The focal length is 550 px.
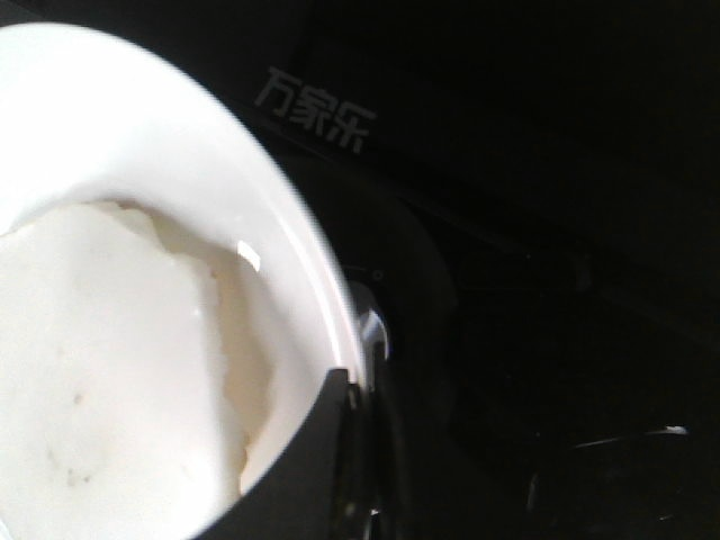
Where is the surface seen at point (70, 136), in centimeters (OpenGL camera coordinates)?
(-7.1, 3.0, -13.9)

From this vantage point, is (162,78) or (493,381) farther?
(493,381)

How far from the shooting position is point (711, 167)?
160mm

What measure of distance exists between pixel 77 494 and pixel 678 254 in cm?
17.3

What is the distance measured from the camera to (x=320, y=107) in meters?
0.197

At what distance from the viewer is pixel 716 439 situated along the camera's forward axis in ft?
0.515

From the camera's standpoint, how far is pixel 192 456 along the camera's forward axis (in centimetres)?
12.5

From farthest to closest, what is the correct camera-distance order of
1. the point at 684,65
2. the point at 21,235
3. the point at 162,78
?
the point at 684,65 → the point at 21,235 → the point at 162,78

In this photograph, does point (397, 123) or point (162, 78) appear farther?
point (397, 123)

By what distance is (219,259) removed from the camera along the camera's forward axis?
13.1 cm

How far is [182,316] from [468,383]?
95mm

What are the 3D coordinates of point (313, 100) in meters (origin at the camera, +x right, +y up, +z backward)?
(-0.015, 0.056, -0.198)

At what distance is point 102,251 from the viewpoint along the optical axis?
134 mm

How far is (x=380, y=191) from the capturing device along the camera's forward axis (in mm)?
188

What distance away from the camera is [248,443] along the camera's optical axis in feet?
0.420

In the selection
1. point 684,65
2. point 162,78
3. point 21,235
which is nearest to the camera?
point 162,78

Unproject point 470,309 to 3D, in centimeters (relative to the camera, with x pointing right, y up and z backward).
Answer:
(3.7, -1.7, -17.8)

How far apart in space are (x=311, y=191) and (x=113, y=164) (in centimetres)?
7.0

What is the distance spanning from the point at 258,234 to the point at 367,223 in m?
0.067

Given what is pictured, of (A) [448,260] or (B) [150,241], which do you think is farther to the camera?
(A) [448,260]

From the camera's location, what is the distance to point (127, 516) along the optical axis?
130mm

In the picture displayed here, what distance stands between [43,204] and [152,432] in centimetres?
7.0
